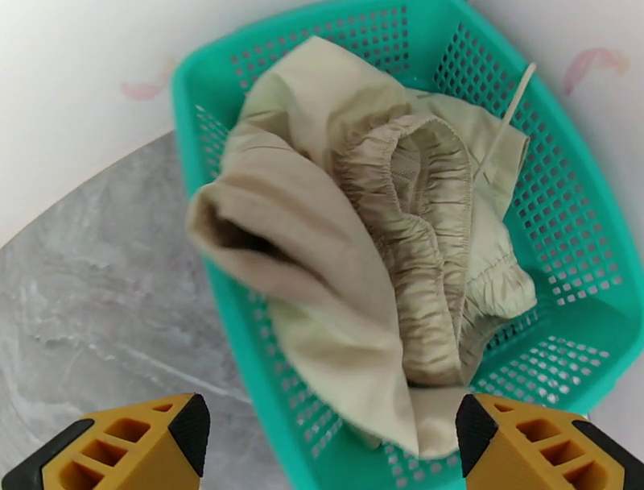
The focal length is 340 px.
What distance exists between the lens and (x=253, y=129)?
0.745 feet

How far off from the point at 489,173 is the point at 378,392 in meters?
0.192

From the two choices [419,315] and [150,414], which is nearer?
[150,414]

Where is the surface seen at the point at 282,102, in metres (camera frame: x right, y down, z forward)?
(-0.036, -0.103, 0.225)

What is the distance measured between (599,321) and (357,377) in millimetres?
189

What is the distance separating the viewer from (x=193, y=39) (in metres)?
0.241

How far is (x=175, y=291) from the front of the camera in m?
0.281

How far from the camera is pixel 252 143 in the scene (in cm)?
20.1

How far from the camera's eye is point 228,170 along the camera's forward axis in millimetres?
171

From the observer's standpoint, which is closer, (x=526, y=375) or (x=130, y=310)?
(x=526, y=375)

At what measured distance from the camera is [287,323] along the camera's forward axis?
0.173 meters

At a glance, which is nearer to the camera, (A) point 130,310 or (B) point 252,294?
(B) point 252,294

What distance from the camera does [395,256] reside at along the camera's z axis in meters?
0.211

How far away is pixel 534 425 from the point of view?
0.220 ft

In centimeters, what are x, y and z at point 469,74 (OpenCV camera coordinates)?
(12.3, -15.4, 25.5)

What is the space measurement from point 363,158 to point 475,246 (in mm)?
102

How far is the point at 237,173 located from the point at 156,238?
0.183 metres

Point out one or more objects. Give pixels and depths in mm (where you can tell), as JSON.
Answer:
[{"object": "cream-beige garment", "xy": [363, 242], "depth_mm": 177}, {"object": "teal mesh basket", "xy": [563, 242]}]
